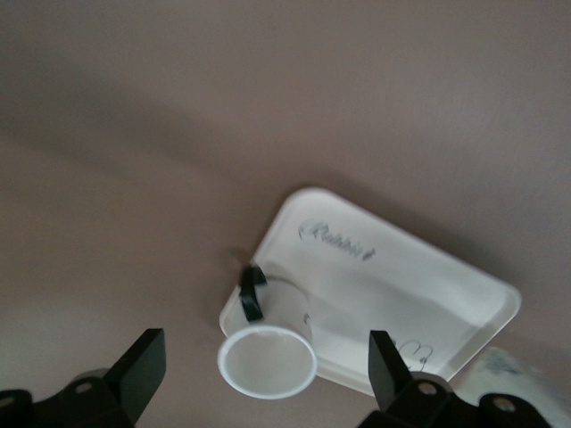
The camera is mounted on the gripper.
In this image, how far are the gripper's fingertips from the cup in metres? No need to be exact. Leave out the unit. 0.24
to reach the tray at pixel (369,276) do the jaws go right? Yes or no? yes
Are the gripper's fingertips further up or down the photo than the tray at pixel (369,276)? down
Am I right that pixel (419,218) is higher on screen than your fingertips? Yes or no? yes
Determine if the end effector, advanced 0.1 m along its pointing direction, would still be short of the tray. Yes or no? yes
